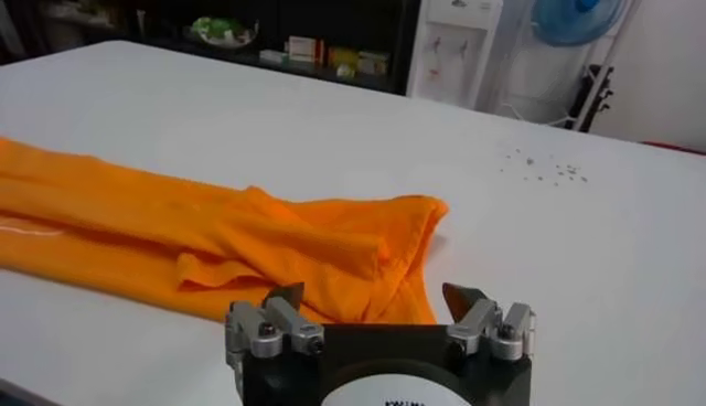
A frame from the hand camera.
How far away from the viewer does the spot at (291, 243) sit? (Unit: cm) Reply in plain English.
29.7 cm.
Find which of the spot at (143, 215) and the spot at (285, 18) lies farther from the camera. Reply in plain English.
Probably the spot at (285, 18).
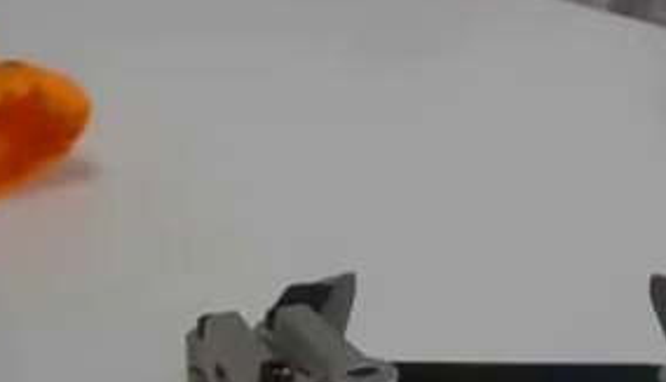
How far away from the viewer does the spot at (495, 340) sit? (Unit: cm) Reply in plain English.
28.9 cm.
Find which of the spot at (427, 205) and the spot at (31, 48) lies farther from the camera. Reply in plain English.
Probably the spot at (31, 48).
